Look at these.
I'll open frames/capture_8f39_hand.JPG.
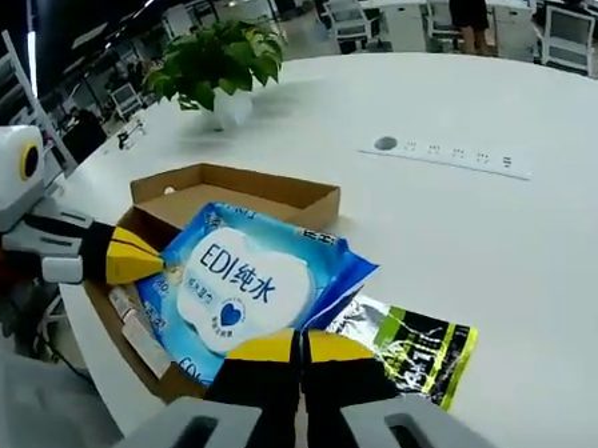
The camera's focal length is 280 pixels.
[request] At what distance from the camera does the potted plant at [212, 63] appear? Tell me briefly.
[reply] Somewhere near 56.0 cm.
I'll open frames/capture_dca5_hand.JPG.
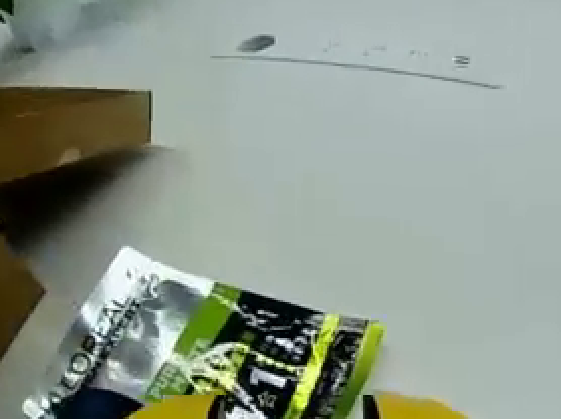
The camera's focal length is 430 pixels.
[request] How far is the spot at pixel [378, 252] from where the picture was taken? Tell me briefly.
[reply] I'd estimate 22.5 cm.
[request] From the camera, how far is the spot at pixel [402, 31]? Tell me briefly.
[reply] About 41.1 cm from the camera.
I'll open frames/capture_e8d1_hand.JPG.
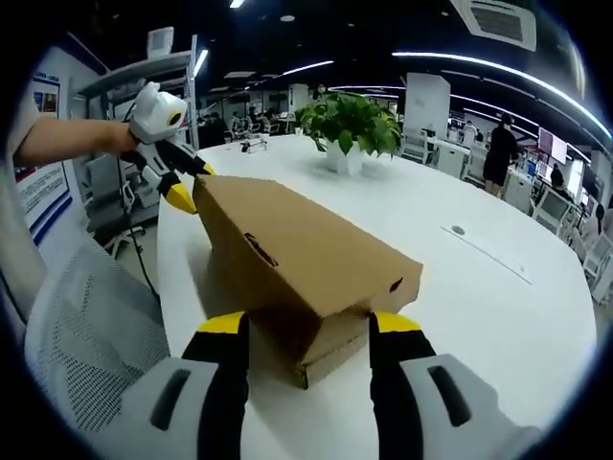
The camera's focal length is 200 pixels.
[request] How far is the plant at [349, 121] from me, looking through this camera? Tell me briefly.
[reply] Its depth is about 57.0 cm.
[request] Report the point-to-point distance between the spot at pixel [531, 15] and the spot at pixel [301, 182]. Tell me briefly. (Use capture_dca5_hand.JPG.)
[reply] 39.8 cm or so.
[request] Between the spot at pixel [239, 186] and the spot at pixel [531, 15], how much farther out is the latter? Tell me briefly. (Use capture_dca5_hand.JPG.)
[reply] The gap is 13.8 cm.
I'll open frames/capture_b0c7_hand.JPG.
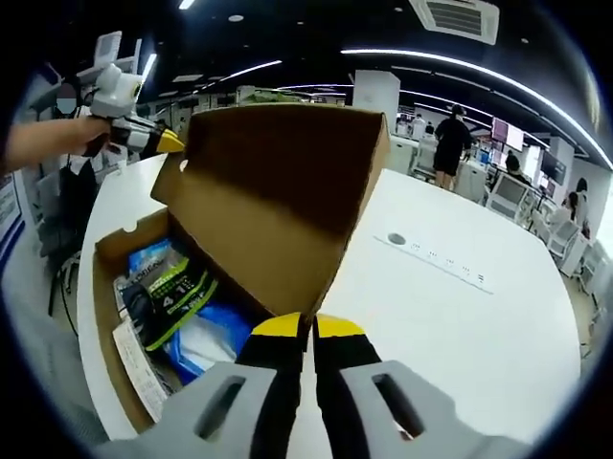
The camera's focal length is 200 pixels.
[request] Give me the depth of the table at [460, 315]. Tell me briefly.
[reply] About 22.3 cm from the camera.
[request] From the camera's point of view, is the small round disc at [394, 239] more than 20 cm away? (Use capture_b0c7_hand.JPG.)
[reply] yes
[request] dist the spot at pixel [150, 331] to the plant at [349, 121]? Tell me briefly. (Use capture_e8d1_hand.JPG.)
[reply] It's about 70.6 cm.
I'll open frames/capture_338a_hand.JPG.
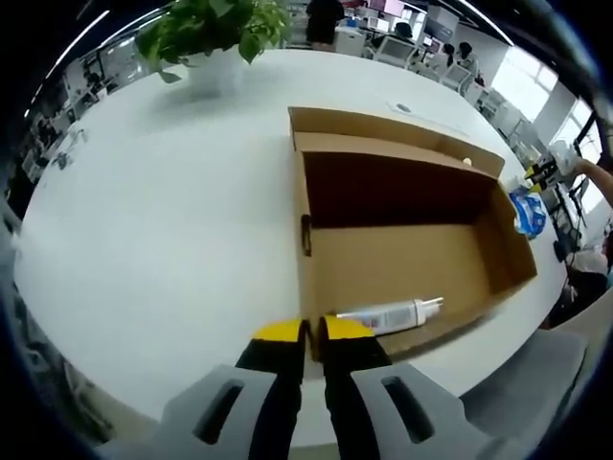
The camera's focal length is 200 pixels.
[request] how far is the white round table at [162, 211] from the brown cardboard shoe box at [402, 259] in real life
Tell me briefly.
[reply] About 30.9 cm apart.
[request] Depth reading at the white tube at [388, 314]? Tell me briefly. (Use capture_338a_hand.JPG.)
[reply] Roughly 16.0 cm from the viewpoint.
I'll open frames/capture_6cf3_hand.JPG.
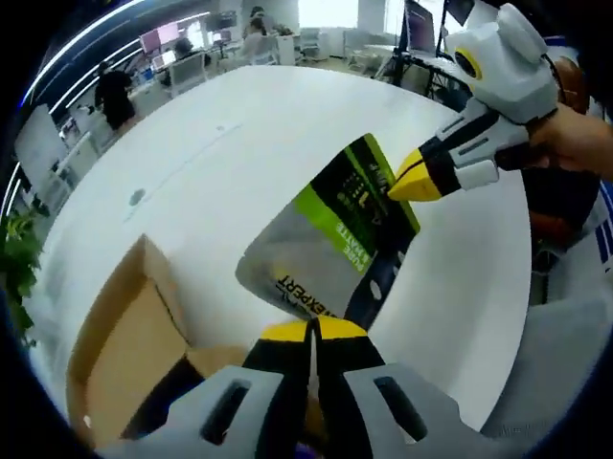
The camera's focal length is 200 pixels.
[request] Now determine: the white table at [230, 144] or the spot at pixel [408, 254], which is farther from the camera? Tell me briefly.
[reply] Probably the white table at [230, 144].
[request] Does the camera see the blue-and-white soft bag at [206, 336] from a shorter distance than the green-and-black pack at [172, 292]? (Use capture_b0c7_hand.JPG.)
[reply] yes
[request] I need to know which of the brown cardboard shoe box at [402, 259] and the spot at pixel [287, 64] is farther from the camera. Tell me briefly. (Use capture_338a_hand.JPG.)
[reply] The spot at pixel [287, 64] is deeper.
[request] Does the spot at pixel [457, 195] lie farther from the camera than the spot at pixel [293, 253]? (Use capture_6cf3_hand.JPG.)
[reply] yes
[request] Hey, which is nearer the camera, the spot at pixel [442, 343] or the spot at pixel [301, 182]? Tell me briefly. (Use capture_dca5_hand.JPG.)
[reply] I'd say the spot at pixel [442, 343].
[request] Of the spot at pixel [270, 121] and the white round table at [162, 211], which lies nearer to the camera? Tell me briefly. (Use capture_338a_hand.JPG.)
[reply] Looks like the white round table at [162, 211].
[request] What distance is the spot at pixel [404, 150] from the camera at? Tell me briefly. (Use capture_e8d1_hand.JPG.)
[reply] The depth is 295.3 cm.
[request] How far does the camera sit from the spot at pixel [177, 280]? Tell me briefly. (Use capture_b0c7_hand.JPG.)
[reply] Maybe 20.5 cm.
